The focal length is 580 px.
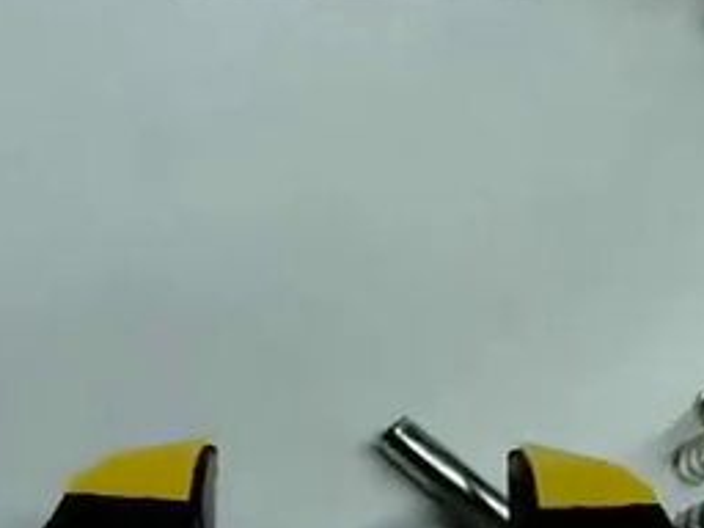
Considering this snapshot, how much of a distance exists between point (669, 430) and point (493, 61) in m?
0.22

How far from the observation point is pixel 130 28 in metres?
0.24

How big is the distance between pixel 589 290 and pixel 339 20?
7.56 inches

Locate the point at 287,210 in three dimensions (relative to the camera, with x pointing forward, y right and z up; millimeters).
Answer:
(199, -22, 18)

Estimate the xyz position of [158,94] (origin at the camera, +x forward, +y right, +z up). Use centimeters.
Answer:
(21.9, -7.9, 6.7)

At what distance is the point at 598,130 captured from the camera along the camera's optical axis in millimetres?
292

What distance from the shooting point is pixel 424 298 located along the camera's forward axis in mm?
191

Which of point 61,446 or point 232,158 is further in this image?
point 232,158

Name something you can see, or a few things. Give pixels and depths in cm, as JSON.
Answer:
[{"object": "pin", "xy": [444, 479], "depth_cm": 14.5}]

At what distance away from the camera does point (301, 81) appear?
249 millimetres

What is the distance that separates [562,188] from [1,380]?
0.758 feet

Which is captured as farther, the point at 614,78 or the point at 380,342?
the point at 614,78

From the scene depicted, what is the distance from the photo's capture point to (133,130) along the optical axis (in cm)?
20.3

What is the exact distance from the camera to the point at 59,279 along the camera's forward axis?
158 millimetres

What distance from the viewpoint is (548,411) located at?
0.571 feet

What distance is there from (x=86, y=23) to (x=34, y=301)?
0.506 ft

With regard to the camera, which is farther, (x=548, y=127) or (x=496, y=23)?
(x=496, y=23)

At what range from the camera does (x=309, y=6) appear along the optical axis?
0.30m
